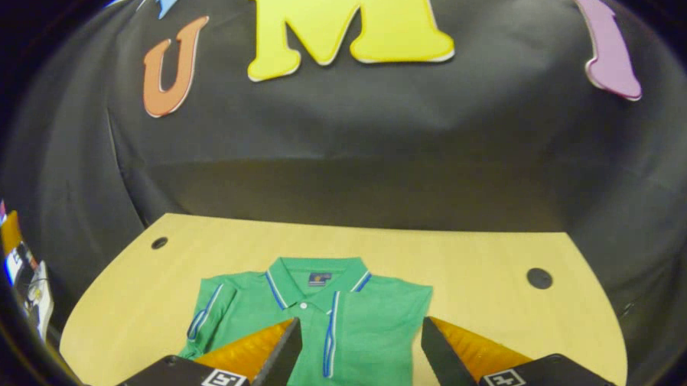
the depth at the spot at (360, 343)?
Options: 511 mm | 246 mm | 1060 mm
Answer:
246 mm
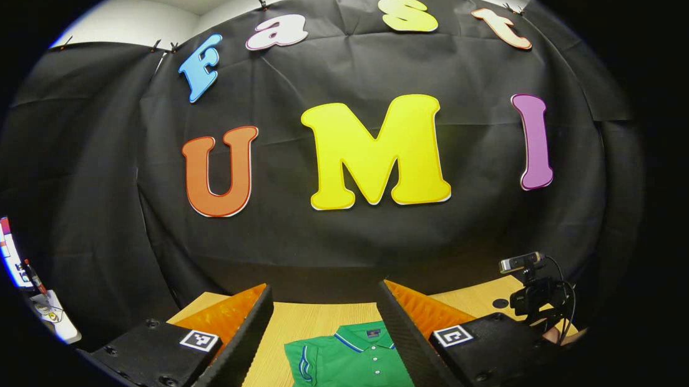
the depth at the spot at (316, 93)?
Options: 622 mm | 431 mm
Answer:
431 mm
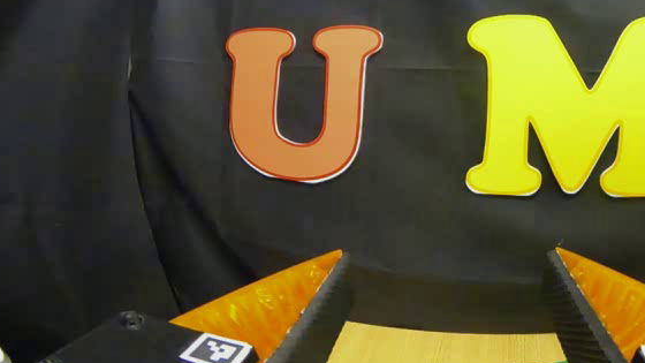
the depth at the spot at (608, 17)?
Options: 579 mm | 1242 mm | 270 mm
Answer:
270 mm
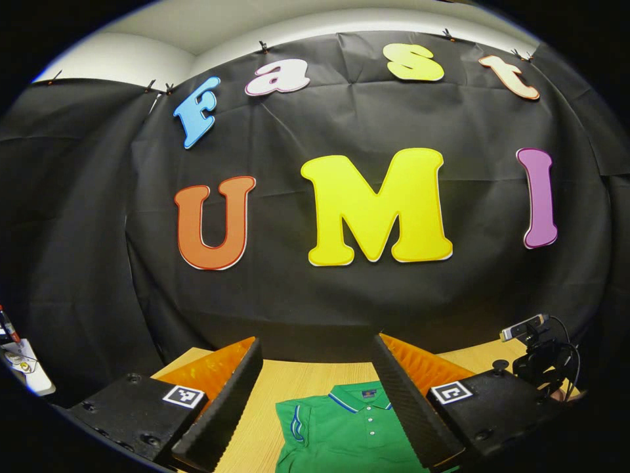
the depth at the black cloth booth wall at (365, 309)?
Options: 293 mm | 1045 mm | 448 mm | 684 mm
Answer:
448 mm
